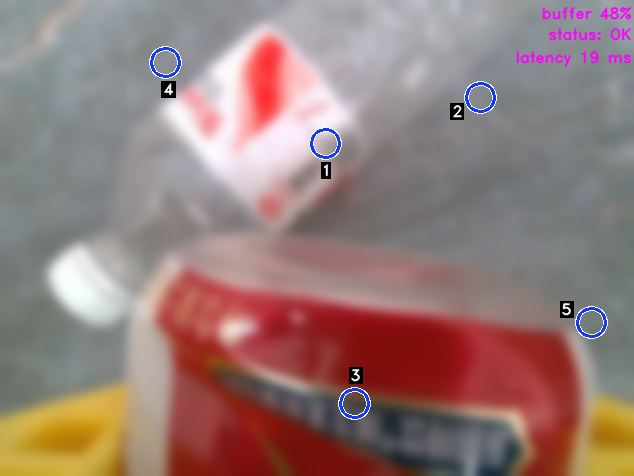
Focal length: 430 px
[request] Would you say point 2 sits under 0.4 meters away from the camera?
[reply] yes
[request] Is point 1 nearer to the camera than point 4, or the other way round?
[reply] Closer: point 1
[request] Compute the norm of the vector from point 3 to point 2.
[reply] 0.180 meters
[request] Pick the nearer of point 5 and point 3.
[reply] Pretty sure it's point 3.
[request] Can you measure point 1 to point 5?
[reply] Close to 0.128 meters.
